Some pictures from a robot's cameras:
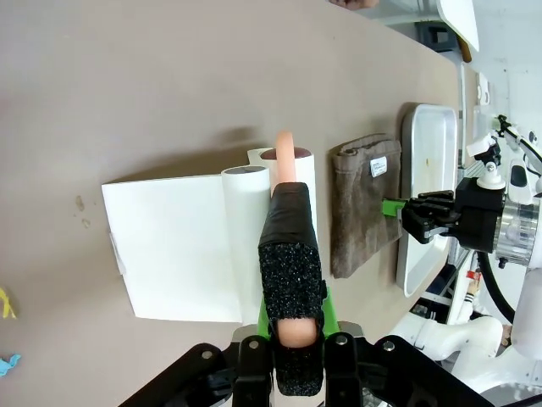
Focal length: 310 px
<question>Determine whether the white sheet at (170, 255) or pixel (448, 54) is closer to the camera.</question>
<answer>the white sheet at (170, 255)</answer>
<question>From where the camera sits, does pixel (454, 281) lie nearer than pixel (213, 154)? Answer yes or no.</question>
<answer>no</answer>
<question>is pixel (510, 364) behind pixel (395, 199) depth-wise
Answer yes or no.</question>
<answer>yes</answer>
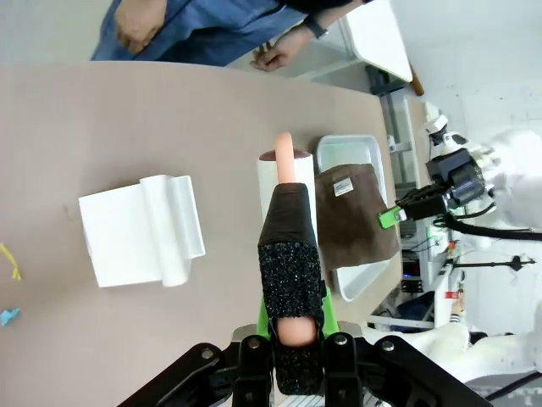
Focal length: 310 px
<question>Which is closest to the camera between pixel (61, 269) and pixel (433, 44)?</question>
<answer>pixel (61, 269)</answer>
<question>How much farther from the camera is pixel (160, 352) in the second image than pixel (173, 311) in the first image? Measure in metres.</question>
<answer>0.148 m</answer>
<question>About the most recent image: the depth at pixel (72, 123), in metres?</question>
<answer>0.287 m</answer>
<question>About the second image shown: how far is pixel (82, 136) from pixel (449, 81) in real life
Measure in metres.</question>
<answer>3.520 m</answer>
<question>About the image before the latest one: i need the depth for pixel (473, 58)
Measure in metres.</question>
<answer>2.472 m</answer>
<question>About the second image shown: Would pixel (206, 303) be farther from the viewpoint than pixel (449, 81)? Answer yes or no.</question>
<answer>no</answer>
